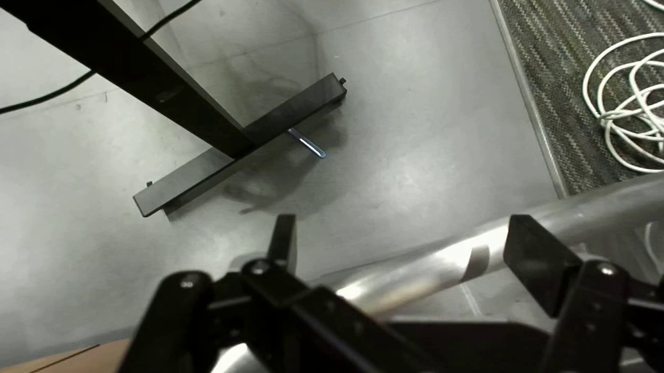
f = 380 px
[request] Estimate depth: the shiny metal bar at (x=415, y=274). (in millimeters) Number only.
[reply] 177
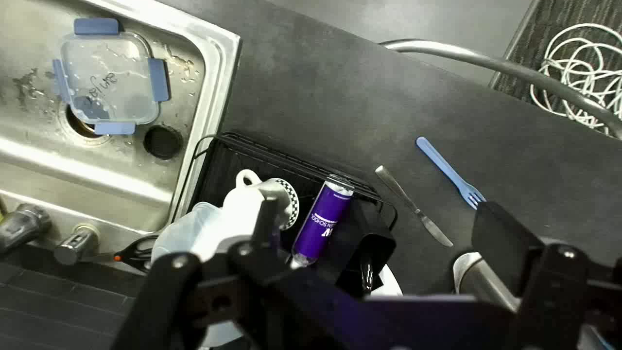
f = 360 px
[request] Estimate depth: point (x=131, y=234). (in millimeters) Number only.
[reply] 628
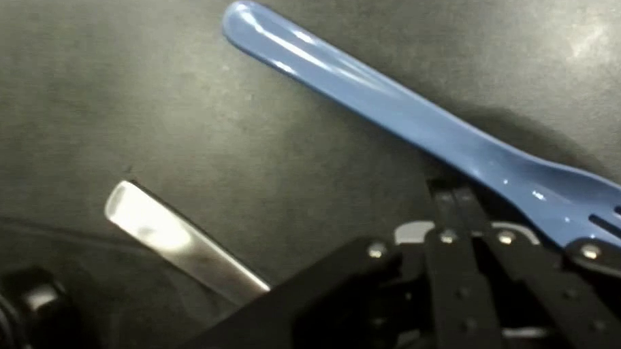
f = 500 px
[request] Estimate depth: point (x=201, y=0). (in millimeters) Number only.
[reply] 195
